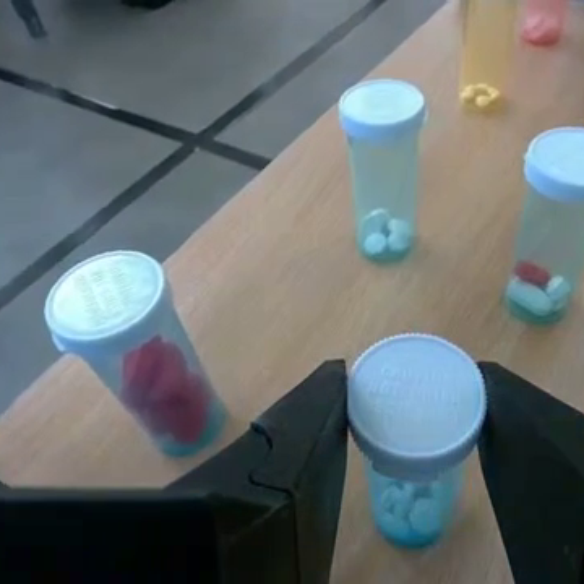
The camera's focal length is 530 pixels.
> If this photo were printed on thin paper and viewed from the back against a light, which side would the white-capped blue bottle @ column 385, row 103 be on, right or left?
Left
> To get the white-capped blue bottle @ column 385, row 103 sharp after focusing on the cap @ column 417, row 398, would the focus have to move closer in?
No
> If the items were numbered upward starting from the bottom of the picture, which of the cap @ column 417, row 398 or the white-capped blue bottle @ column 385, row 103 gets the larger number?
The white-capped blue bottle
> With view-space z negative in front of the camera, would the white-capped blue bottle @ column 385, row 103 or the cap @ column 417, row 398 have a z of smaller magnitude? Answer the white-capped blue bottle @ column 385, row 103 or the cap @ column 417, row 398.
The cap
